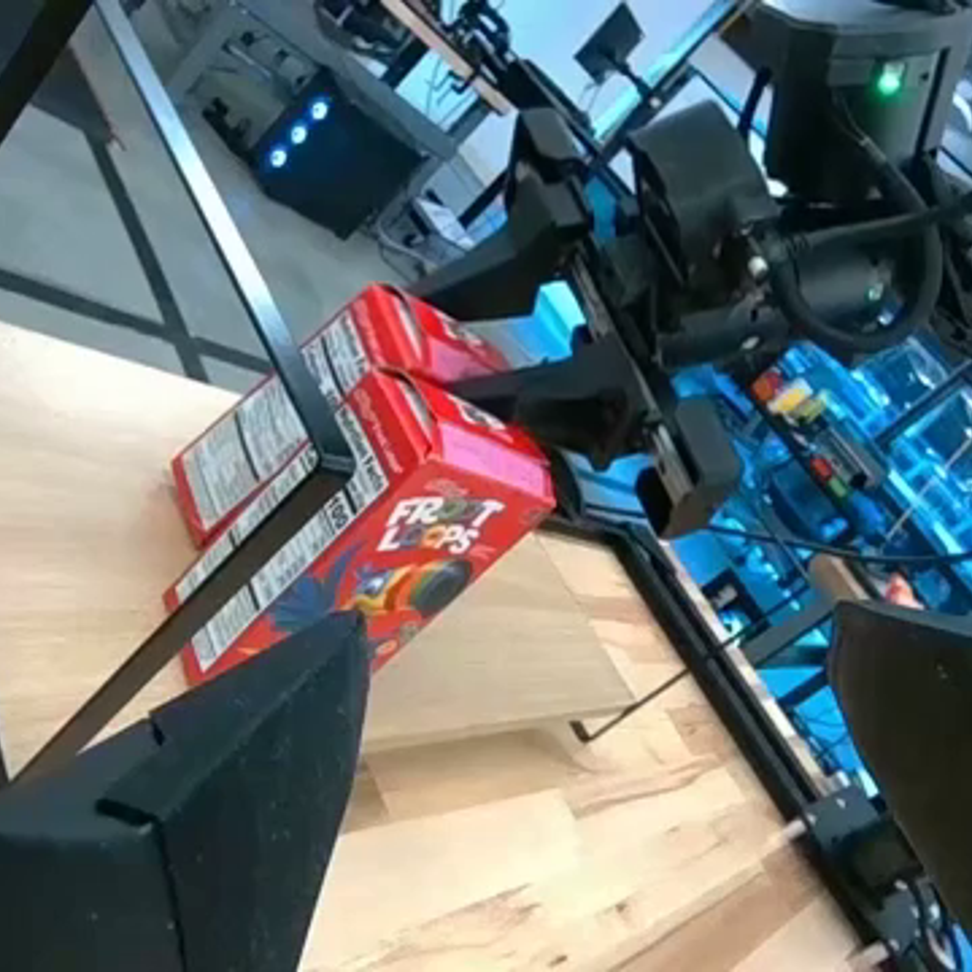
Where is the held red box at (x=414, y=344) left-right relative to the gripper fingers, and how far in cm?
Left 4.4 cm.
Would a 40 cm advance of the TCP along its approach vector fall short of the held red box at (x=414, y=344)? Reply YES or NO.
NO.
